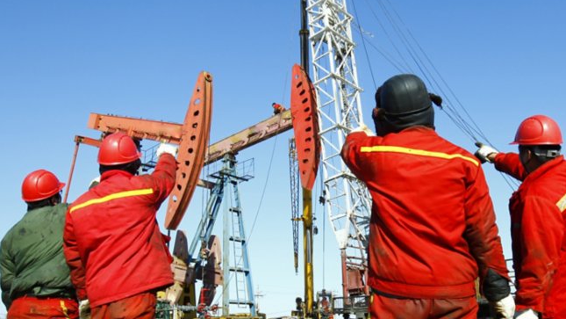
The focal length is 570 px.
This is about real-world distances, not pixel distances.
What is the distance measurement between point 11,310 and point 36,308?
7.7 inches

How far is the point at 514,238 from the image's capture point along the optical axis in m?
2.76

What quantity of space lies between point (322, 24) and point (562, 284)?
27094 mm

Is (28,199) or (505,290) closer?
(505,290)

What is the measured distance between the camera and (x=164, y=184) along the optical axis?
3.34m

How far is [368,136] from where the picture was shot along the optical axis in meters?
2.52

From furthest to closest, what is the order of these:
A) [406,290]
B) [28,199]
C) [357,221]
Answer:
[357,221]
[28,199]
[406,290]

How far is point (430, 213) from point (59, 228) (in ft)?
8.02

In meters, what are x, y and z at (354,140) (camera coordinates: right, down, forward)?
(0.32, -0.08, 2.54)

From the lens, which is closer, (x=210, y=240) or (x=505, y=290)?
(x=505, y=290)

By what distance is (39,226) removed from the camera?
365 centimetres

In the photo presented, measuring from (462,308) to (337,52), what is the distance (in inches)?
1081

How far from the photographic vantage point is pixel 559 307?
259cm

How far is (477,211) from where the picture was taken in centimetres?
235

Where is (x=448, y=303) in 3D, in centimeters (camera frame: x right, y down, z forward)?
(64, 55, 214)

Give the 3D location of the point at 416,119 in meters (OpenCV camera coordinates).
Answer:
(0.59, -0.17, 2.48)

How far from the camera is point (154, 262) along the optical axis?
123 inches

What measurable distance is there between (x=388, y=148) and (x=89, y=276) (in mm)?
1776

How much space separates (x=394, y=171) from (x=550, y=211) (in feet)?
2.80

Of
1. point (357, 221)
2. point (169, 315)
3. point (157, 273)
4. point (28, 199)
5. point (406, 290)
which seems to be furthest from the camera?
point (357, 221)

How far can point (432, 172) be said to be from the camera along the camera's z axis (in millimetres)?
2312

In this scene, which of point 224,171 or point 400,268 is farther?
point 224,171

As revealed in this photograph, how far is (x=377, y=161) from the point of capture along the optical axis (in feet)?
7.79
